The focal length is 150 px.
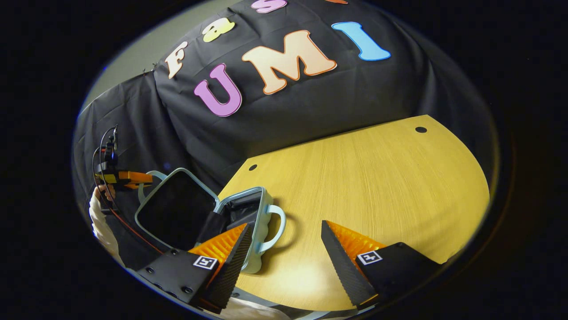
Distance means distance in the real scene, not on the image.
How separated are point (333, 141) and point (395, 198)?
45.3 centimetres

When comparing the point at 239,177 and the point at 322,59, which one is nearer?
the point at 322,59

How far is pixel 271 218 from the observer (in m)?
0.435

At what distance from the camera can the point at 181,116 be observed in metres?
0.768

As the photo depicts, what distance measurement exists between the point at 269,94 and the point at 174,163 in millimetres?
806

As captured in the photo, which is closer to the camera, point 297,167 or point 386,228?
point 386,228

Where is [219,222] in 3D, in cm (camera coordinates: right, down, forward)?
(-23.0, 23.1, 42.9)

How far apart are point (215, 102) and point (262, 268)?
0.869 metres

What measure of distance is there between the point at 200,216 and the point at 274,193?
29.7 centimetres

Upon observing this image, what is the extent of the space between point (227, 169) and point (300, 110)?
27.01 inches

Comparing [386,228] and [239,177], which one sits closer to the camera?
[386,228]

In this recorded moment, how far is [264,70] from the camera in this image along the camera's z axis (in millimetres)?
526

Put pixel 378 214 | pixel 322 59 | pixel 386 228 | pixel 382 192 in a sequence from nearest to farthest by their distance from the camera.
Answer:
pixel 386 228 < pixel 378 214 < pixel 382 192 < pixel 322 59

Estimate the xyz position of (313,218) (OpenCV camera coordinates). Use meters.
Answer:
(0.083, 0.174, 0.378)

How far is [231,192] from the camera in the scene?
26.63 inches

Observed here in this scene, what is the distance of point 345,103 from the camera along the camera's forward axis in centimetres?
56.7

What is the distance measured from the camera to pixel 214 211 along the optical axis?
458 millimetres

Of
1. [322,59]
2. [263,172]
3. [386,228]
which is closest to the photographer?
[386,228]

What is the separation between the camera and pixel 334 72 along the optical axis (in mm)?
478

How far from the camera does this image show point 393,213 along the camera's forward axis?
0.265 meters

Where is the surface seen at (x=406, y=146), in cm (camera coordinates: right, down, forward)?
(48.6, -8.3, 41.1)

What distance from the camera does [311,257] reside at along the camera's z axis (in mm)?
275
